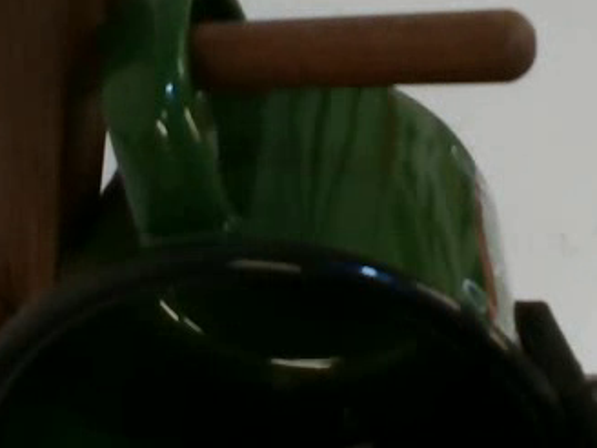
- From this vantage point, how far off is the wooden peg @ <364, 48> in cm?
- The depth is 14.1cm.
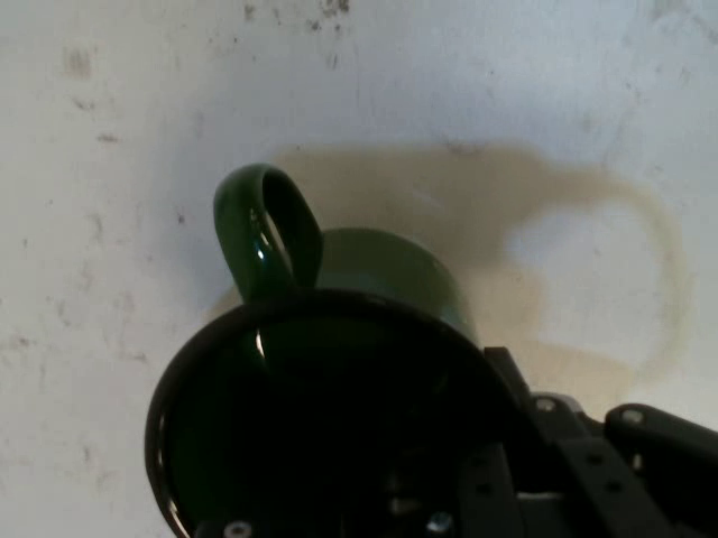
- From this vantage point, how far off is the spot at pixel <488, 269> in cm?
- The depth is 23.2cm.
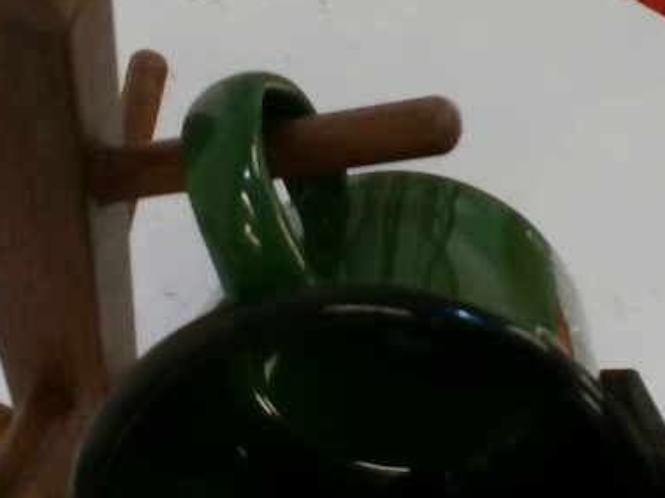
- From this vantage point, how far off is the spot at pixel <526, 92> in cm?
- The depth is 58.7cm.
